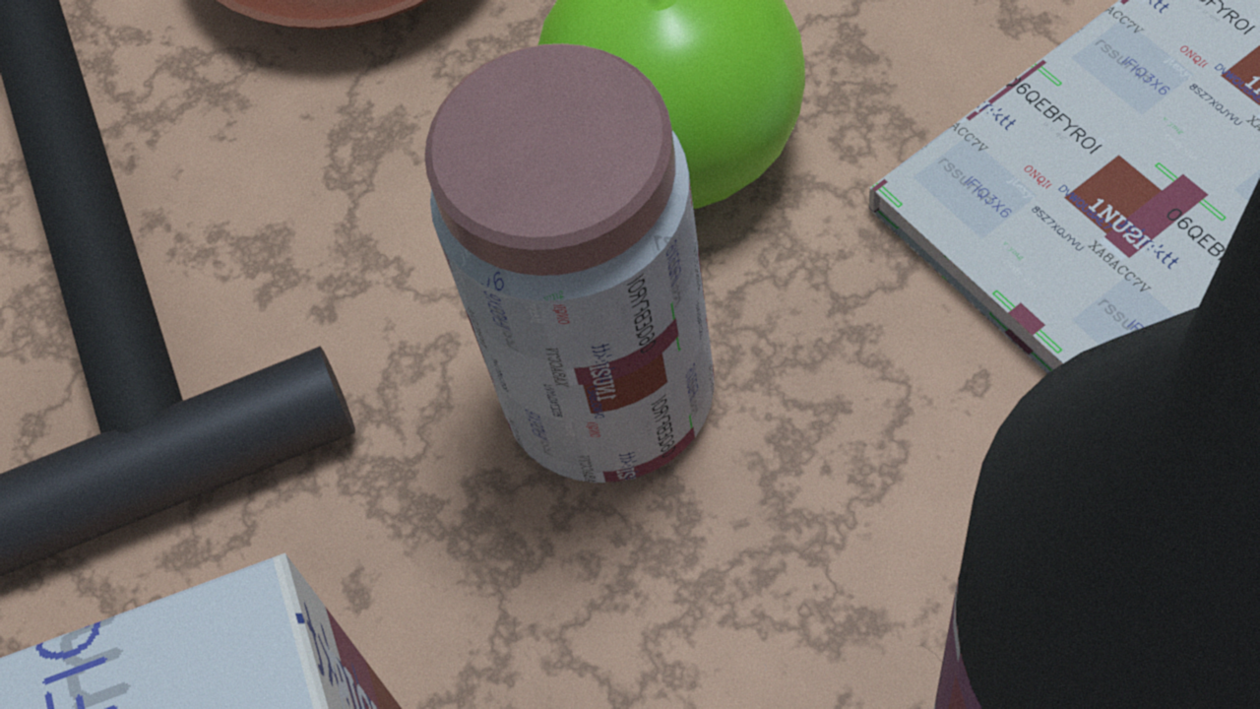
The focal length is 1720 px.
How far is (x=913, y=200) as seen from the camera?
502 millimetres

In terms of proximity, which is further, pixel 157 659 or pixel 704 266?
pixel 704 266

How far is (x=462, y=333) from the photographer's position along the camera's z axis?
0.511m

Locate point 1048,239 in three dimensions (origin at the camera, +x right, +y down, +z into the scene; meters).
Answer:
(0.120, -0.033, 0.491)

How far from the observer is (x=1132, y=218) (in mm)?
492

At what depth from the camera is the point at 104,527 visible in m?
0.478

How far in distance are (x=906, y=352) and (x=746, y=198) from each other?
71 mm

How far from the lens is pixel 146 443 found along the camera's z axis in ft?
1.555

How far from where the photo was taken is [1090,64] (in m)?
0.518

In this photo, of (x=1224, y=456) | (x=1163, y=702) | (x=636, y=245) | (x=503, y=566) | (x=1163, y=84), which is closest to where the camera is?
(x=1224, y=456)

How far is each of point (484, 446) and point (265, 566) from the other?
246mm

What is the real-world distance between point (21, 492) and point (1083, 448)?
32.7cm

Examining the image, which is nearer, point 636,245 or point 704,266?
point 636,245

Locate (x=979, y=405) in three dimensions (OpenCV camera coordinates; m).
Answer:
(0.098, 0.014, 0.483)

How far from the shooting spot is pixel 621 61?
15.49 inches

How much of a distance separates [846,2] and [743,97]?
102 mm

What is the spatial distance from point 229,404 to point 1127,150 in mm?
268

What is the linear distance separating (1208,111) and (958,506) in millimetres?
144

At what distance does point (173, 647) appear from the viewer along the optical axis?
242mm

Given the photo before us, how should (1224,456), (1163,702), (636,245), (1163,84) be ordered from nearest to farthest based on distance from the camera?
(1224,456) < (1163,702) < (636,245) < (1163,84)

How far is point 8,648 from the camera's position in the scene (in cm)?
47.8

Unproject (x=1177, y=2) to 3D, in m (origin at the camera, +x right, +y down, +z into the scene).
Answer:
(0.168, -0.108, 0.526)
